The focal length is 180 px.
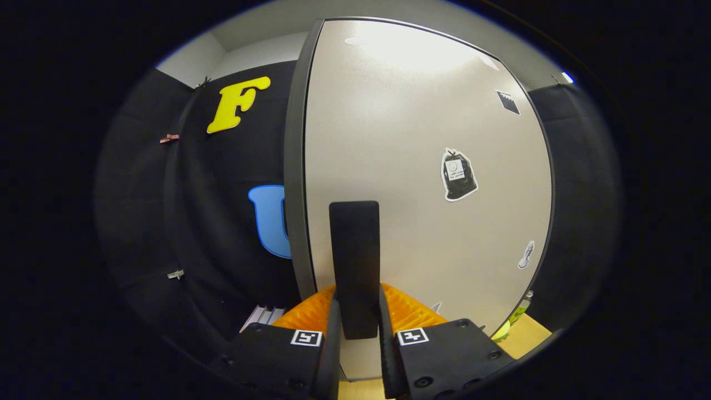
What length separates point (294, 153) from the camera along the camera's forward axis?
0.439 ft

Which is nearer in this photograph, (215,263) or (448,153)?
(448,153)

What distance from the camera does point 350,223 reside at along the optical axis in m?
0.107

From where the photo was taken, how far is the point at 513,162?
6.06 inches

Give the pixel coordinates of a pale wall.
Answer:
(261, 50)

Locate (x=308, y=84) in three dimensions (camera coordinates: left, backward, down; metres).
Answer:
(0.048, -0.127, -0.130)

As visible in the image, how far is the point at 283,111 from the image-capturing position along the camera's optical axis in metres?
0.564

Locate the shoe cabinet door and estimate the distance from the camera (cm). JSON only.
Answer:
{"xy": [422, 166], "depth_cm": 14.4}

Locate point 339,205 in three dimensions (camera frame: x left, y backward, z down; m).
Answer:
(0.012, -0.105, -0.001)

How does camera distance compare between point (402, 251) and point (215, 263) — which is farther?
point (215, 263)

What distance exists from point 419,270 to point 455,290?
67mm

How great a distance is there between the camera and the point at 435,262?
0.156 metres

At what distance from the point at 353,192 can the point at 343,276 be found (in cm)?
7.2

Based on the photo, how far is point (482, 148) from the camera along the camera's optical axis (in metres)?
0.148

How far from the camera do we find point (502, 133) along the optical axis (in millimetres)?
149

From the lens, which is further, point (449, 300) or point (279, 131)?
point (279, 131)

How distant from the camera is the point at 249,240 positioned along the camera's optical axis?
22.11 inches

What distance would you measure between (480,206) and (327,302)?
0.169 metres

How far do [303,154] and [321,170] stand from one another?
0.022m
